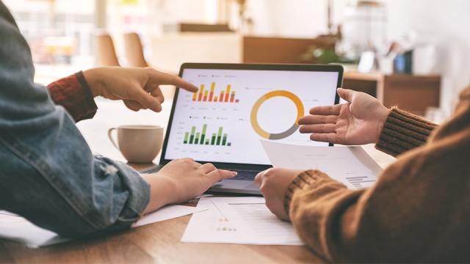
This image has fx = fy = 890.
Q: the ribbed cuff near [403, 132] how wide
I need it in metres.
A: approximately 0.078 m
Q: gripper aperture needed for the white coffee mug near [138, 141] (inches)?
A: approximately 4.4 in
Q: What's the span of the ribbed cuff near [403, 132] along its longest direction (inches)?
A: approximately 4.3 in
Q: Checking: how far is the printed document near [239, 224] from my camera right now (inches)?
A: approximately 54.2 in
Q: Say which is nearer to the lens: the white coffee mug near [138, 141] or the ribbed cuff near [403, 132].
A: the ribbed cuff
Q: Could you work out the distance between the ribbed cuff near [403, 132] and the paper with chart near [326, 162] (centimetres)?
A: approximately 15.8 cm
